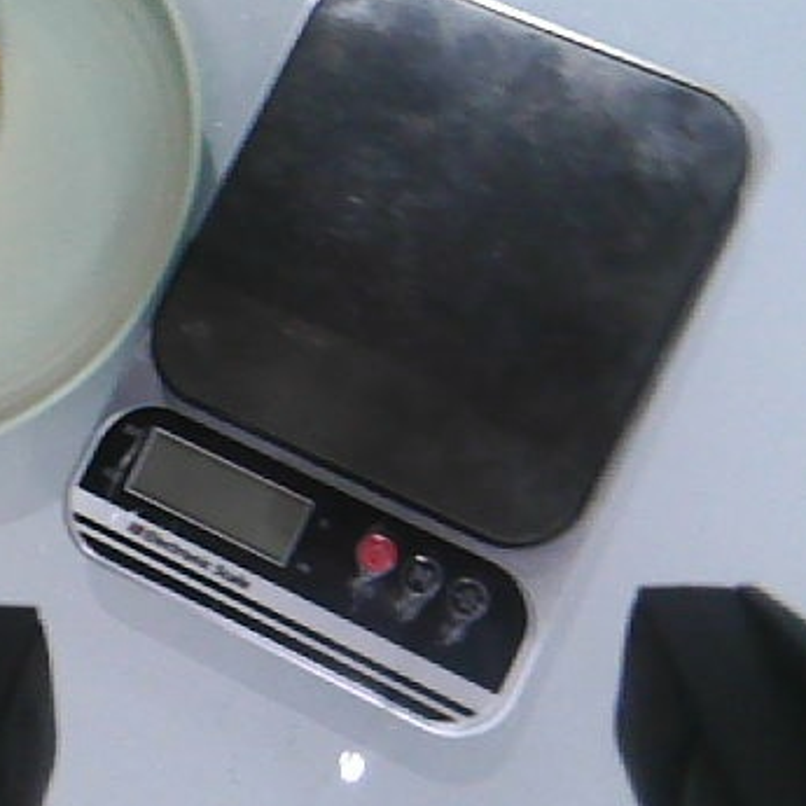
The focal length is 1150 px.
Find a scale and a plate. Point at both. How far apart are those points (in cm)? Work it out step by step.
Scale: pixel (447, 260), depth ≈ 33.0 cm
Plate: pixel (73, 206), depth ≈ 37.9 cm
Gap across the image ≈ 11.9 cm
Depth gap = 37.9 - 33.0 = 4.9 cm
Total distance = √(gap across the image² + depth gap²) = √(11.9² + 4.9²) = 12.9 cm
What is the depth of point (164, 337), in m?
0.338
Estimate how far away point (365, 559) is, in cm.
33.6
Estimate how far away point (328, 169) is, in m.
0.337
